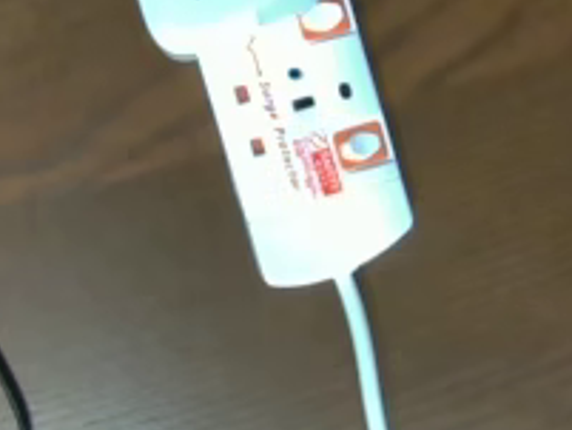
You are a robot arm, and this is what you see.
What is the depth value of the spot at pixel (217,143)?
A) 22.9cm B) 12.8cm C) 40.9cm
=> C
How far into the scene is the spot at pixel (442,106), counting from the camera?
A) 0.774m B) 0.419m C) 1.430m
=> B
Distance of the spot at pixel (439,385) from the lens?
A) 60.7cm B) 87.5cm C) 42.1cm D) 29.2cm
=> C
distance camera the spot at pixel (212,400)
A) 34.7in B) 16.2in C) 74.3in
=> B
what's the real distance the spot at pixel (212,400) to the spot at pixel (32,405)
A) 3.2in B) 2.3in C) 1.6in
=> A
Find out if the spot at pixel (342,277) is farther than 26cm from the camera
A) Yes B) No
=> A
